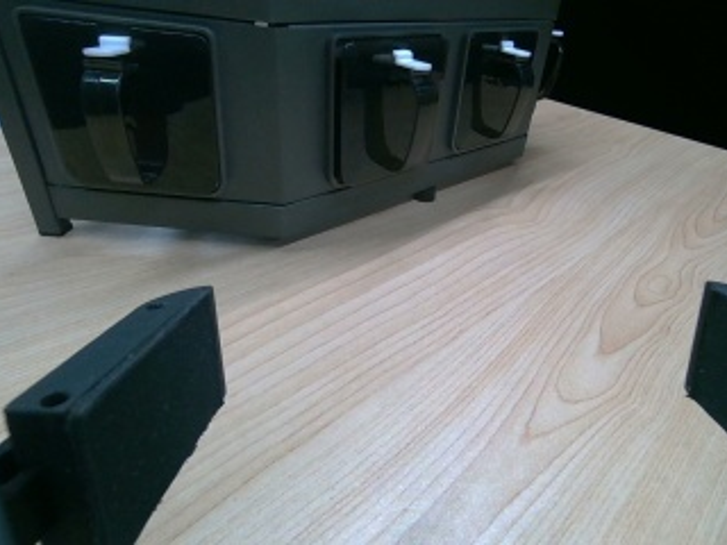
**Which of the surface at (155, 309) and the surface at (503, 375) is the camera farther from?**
The surface at (503, 375).

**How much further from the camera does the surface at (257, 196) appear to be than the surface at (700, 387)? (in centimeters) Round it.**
20 cm.

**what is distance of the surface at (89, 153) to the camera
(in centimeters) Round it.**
27 cm.

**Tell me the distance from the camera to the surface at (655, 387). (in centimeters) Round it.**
23 cm.

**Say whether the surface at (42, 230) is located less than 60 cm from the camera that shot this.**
Yep.

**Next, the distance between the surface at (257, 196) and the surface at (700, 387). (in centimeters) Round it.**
24 cm.

